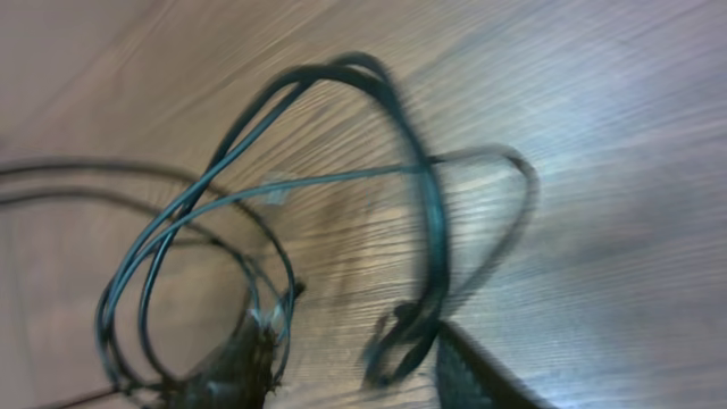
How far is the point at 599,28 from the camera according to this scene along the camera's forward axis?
0.874 feet

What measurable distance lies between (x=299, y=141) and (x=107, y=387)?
0.574m

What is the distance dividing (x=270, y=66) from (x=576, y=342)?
0.400 m

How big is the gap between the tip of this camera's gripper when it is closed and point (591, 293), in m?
0.254

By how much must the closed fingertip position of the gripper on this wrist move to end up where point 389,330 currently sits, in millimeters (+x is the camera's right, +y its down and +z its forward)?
(28, 90, 265)

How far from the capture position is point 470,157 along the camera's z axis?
31.5cm

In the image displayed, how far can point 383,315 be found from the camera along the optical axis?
362mm

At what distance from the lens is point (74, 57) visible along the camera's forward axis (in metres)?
0.592

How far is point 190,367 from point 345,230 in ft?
1.081

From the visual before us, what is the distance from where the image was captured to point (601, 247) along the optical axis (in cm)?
27.1

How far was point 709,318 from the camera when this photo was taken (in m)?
0.244

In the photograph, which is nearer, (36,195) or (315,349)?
(315,349)

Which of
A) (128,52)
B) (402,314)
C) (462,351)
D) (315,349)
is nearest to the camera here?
(462,351)

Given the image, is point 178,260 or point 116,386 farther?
point 116,386

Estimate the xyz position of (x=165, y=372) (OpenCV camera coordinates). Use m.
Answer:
(-0.289, 0.251, 0.541)

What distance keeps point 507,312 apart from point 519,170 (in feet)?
0.387

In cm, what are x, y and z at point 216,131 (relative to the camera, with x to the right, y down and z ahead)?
(-18.3, -9.1, 46.7)

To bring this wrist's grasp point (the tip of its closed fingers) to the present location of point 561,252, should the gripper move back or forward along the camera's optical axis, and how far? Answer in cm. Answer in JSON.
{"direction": "forward", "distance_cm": 19.0}

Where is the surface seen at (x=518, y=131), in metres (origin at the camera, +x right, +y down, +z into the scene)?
(0.128, -0.057, 0.296)

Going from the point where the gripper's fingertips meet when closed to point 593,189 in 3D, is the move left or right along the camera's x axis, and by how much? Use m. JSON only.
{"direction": "right", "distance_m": 0.174}

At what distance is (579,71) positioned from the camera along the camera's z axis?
273mm

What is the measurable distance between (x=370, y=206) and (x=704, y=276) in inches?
10.01

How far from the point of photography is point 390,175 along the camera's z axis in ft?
1.157

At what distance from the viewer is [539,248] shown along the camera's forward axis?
0.958 feet

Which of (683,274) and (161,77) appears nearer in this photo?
(683,274)

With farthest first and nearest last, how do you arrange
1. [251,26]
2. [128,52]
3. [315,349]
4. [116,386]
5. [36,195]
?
[36,195] → [116,386] → [128,52] → [251,26] → [315,349]

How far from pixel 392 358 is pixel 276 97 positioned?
305 millimetres
